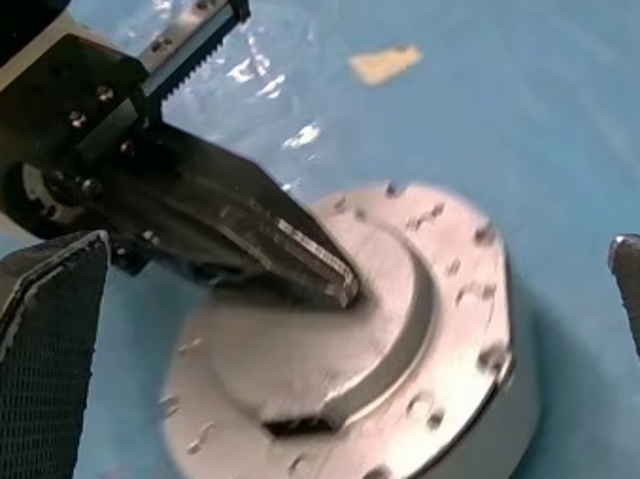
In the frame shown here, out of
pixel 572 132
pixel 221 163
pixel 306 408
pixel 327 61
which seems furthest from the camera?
pixel 327 61

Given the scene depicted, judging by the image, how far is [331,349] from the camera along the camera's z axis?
0.161m

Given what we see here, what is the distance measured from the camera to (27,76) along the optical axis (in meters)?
0.180

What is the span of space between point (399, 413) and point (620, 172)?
0.108 meters

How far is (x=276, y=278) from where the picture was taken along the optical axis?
0.553 feet

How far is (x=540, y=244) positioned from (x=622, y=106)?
0.056 m

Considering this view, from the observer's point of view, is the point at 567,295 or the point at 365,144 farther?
the point at 365,144

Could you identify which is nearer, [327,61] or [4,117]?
[4,117]

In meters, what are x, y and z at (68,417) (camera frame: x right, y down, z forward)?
(-0.028, 0.020, 0.082)

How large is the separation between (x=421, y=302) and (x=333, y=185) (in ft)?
0.347

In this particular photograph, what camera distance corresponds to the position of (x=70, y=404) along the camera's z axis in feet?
0.273

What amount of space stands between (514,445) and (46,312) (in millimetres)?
113

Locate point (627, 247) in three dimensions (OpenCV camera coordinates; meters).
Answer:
(0.040, 0.001, 0.101)

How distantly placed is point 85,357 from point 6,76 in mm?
114

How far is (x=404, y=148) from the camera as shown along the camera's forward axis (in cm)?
26.0

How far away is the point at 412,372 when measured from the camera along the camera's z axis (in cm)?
15.8

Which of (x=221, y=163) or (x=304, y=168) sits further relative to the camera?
(x=304, y=168)

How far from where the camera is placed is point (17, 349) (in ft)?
0.232

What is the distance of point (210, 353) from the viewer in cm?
17.5

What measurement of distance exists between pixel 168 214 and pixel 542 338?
0.097 m

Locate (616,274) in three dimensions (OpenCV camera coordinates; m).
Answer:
(0.040, 0.005, 0.103)

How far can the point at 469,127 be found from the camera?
0.253 metres

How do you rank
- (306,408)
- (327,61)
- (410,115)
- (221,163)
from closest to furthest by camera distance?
(306,408)
(221,163)
(410,115)
(327,61)
